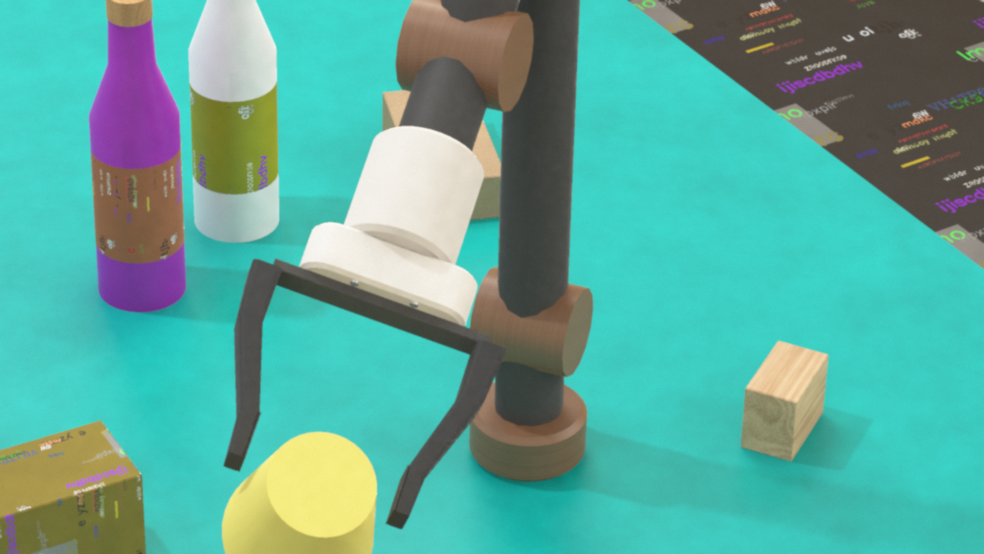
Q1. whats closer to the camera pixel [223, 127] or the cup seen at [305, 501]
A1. The cup seen at [305, 501]

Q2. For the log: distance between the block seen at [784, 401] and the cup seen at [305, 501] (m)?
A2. Approximately 0.49 m

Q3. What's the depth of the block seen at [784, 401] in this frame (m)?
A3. Approximately 2.09 m

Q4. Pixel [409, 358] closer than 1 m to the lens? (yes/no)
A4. No

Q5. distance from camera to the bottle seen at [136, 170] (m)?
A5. Approximately 2.17 m

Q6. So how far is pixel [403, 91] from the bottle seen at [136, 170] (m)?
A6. Approximately 0.30 m

